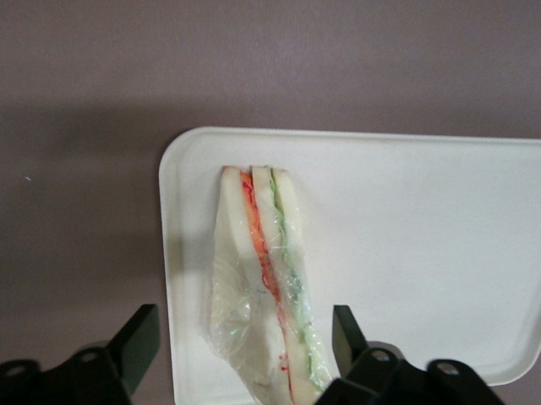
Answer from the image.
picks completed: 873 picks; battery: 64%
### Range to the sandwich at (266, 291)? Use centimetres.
The distance between the lens and the sandwich at (266, 291) is 19.6 cm.

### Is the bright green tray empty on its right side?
The tray is white, not bright green, and its right side looks empty.

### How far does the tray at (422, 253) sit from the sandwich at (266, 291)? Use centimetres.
The distance separating the sandwich at (266, 291) and the tray at (422, 253) is roughly 16.6 cm.

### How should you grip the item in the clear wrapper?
Close gently on its sides, since it is soft and squeezing hard could crush the bread and filling.

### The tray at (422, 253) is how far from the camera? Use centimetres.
The z-distance from the camera to the tray at (422, 253) is 29.1 cm.

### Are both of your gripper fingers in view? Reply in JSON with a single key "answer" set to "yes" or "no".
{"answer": "yes"}

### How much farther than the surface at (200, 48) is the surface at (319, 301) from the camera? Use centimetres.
The surface at (319, 301) sits deeper in the scene than the surface at (200, 48), by 8.2 cm.

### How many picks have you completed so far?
I have completed 873 picks so far.

